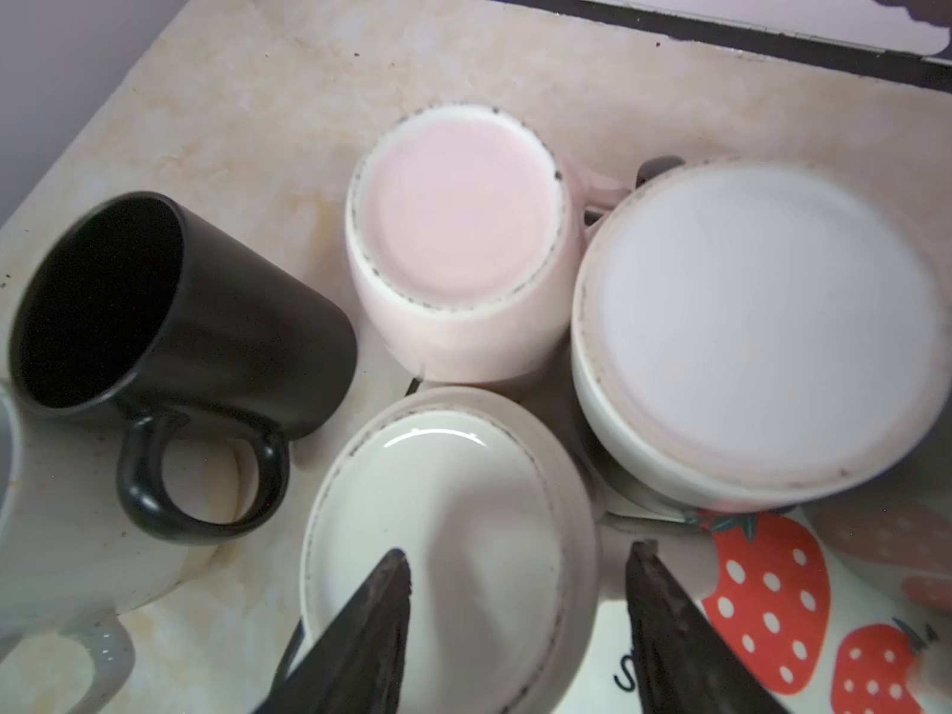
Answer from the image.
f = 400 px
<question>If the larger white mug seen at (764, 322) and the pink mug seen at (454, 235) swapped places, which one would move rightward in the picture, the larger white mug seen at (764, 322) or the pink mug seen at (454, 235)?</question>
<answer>the pink mug</answer>
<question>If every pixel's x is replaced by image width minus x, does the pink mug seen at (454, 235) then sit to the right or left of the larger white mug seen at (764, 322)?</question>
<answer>right</answer>
